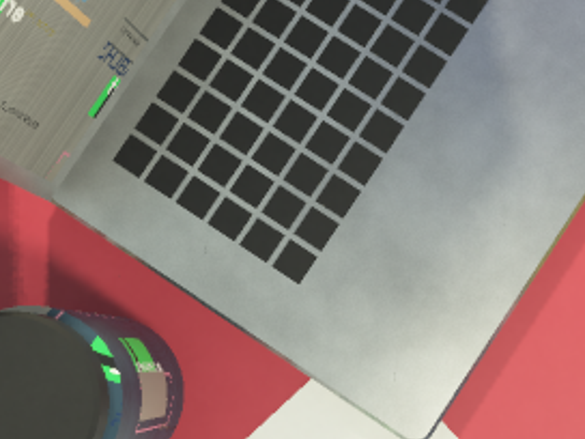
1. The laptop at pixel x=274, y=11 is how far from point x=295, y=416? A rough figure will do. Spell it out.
twenty centimetres
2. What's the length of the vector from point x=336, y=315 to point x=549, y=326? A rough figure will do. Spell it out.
ten centimetres
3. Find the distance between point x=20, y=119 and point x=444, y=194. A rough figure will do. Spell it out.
twenty centimetres
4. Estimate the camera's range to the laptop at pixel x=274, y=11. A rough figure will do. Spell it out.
fifty-two centimetres
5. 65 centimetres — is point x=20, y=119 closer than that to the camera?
yep
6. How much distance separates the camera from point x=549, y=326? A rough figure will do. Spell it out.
fifty centimetres
